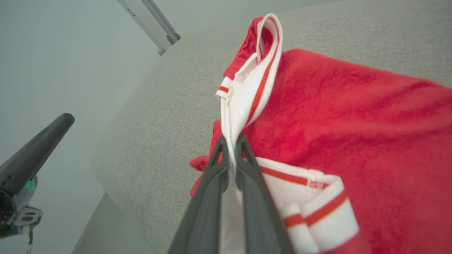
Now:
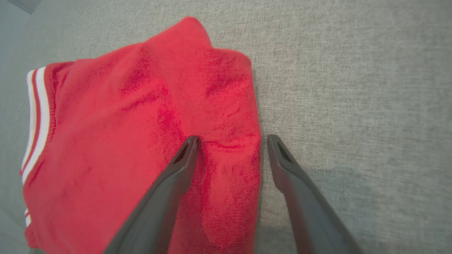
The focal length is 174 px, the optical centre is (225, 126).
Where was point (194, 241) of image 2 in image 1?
out of view
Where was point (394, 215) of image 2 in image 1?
out of view
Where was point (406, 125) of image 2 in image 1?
out of view
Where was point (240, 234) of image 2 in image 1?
out of view
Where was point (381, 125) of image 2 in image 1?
out of view
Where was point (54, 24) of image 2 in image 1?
[205, 59]
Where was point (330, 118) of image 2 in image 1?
out of view
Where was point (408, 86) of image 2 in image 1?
out of view
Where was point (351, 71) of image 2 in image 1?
out of view
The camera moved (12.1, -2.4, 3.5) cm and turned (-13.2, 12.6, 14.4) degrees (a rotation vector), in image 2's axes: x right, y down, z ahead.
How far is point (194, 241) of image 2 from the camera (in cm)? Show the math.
In image 1: out of view, so can't triangulate
Depth ≈ 10.4 cm
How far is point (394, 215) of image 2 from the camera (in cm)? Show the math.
In image 1: out of view, so can't triangulate
Depth ≈ 7.6 cm
